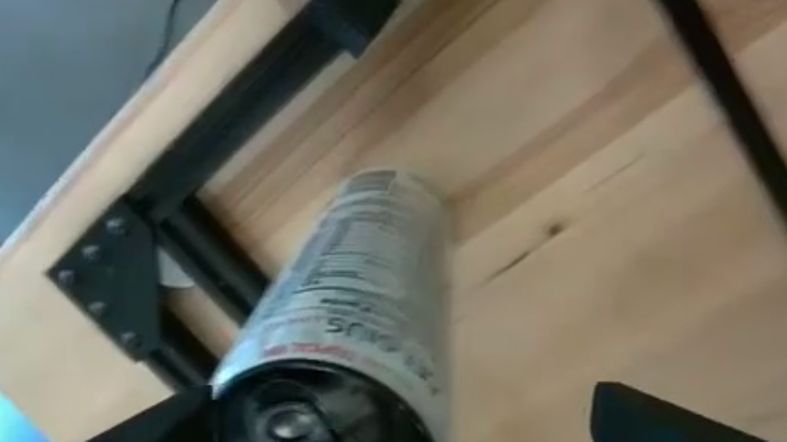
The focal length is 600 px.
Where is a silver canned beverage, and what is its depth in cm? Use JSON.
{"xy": [332, 375], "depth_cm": 11.3}
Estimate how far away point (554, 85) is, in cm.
22.6
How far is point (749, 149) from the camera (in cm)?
22.4
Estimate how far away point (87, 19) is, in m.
1.016
